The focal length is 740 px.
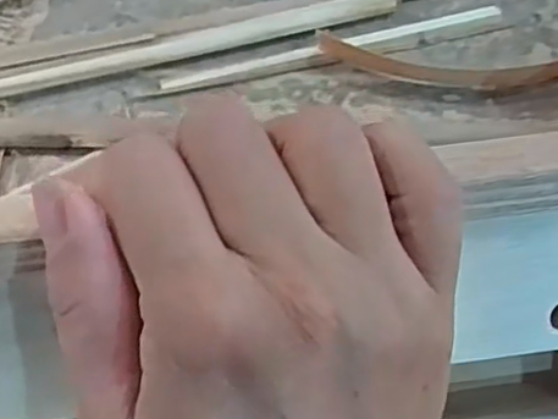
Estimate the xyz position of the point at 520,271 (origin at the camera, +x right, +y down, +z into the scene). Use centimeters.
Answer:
(6.2, 1.6, 18.7)

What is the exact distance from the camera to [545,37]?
1.942 feet

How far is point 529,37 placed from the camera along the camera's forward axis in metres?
0.592

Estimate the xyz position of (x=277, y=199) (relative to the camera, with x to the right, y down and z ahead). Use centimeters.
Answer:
(0.0, -0.2, 15.8)

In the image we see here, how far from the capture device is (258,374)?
0.149m

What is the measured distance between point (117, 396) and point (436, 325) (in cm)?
7.2

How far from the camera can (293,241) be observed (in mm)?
154

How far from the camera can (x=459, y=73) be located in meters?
0.576

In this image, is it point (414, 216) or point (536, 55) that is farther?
point (536, 55)

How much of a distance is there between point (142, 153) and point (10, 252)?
0.130 ft

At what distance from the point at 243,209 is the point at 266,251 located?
0.036 feet

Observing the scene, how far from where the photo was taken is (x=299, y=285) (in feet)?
0.491

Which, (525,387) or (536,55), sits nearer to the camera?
(525,387)

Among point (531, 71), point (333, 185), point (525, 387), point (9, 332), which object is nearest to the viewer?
point (333, 185)

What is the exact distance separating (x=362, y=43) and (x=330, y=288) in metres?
0.473

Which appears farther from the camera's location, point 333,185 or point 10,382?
point 10,382

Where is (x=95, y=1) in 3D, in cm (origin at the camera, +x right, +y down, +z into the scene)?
(-15.3, -17.3, 62.7)

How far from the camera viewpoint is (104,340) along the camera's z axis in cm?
16.3

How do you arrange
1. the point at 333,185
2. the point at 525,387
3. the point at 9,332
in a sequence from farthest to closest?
the point at 525,387
the point at 9,332
the point at 333,185

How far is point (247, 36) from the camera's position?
0.594 metres

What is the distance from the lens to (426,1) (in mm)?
611

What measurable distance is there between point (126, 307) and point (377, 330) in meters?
0.054

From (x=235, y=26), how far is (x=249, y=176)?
1.515ft
